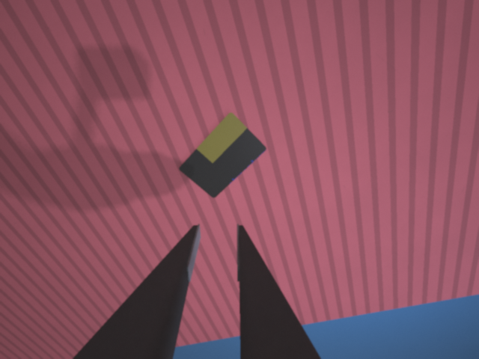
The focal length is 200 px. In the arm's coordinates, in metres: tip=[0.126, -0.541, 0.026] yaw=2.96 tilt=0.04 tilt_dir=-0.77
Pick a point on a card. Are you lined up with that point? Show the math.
Card: at (222, 155)
Spot straight below the gripper: (230, 166)
Error right in the image ≈ -0.007 m
Error up in the image ≈ 0.013 m
Image right, in the arm's axes = (cos(yaw), sin(yaw)) = (cos(2.96), sin(2.96)) = (-0.984, 0.181)
Image up, in the arm's axes = (-sin(yaw), cos(yaw)) = (-0.181, -0.984)
Move = error right × image right + error up × image up = -0.007 × (-0.984, 0.181) + 0.013 × (-0.181, -0.984) = (0.005, -0.014) m
Goal = tip + move = (0.126, -0.541) + (0.005, -0.014) = (0.131, -0.555) m
Distance to move = √(0.005² + (-0.014)²) = 0.015 m
Lined up (within 0.02 m)? 0.015 < 0.02, so yes
